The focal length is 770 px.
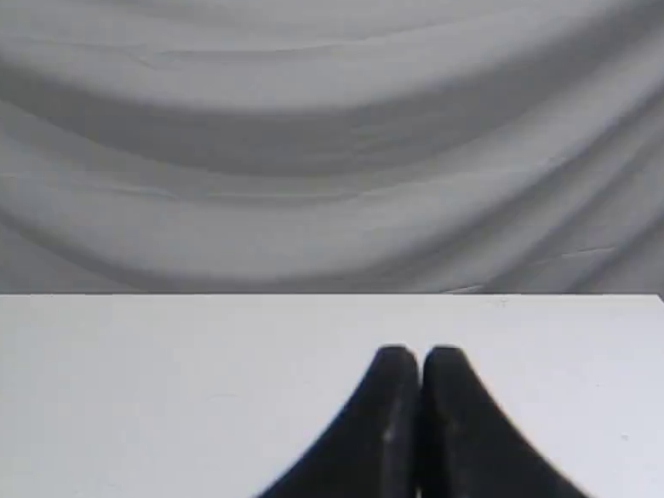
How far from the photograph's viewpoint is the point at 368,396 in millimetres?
98

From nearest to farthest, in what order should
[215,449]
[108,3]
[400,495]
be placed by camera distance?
[400,495], [215,449], [108,3]

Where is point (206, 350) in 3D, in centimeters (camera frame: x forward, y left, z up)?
(62.6, 9.7, -7.9)

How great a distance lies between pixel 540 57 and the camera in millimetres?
1027

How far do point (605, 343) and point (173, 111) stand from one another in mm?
671

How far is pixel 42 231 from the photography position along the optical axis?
1108 mm

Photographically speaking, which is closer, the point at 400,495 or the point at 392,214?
the point at 400,495

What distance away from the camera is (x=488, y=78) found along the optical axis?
103.9 cm

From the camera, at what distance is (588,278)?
119.1 cm

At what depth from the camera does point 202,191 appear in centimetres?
109.8

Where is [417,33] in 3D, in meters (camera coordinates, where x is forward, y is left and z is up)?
(1.016, -0.113, 0.288)

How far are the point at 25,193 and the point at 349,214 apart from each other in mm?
431

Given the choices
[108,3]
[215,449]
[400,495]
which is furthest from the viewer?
[108,3]

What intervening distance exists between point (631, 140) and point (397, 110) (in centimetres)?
36.1

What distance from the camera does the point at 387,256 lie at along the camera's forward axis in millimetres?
1127

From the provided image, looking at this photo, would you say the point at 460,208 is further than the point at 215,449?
Yes

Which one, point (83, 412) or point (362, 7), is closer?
point (83, 412)

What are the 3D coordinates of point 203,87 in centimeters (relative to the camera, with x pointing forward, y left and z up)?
(104.1, 16.9, 21.4)

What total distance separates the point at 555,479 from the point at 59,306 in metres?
0.68

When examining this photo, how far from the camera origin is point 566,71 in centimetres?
104.5

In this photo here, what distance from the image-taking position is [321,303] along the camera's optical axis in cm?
69.5

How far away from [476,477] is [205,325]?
59.9 cm

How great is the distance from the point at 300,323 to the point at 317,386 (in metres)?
0.10
